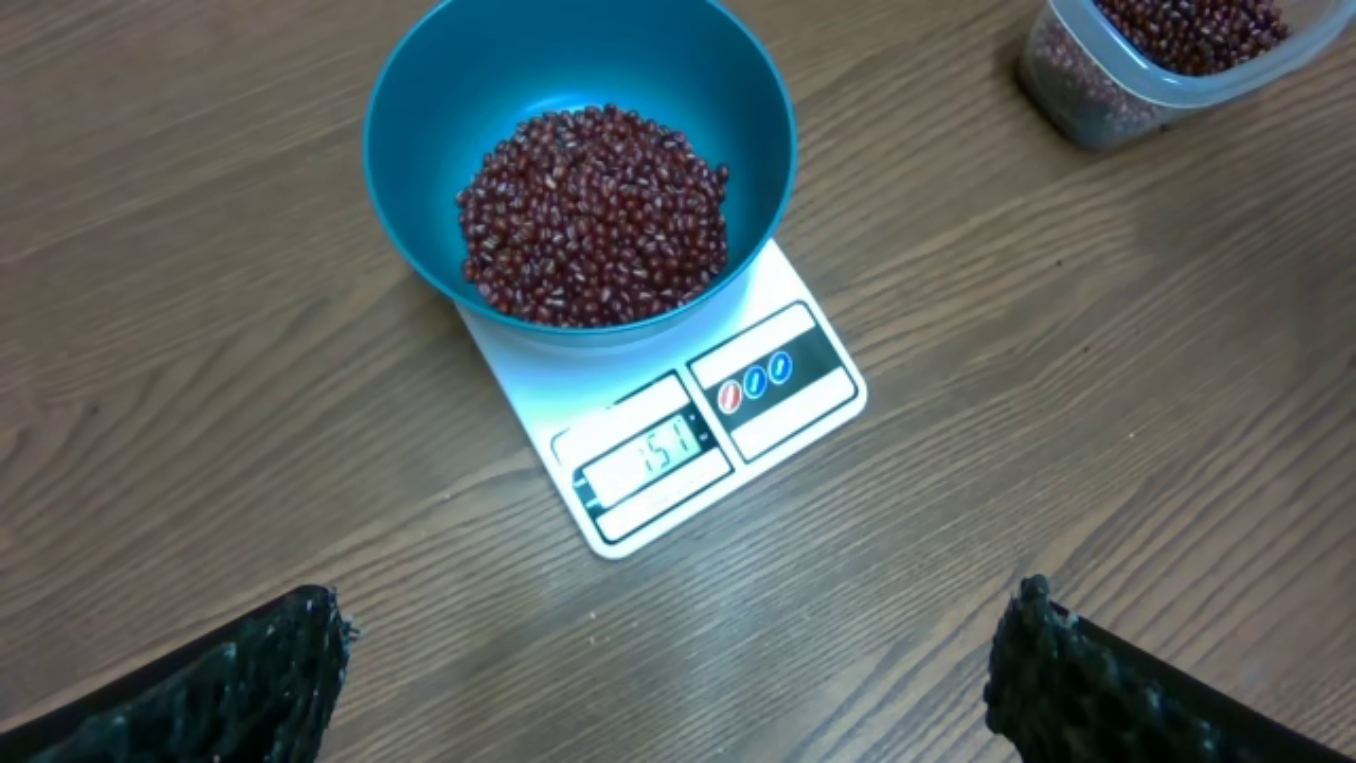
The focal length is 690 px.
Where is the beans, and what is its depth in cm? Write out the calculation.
Location: (594, 213)
Opposite edges: (461, 228), (720, 205)
Apparent size = sqrt((720 - 461)**2 + (228 - 205)**2) = 260 px
Actual size ~ 11.8 cm
Distance = focal length * actual size / apparent size = 690 * 11.8 / 260 = 31.3 cm
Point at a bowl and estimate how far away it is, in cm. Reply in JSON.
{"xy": [424, 128], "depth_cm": 29.6}
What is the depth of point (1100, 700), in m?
0.076
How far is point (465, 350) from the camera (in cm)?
34.4
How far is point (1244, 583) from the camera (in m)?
0.335
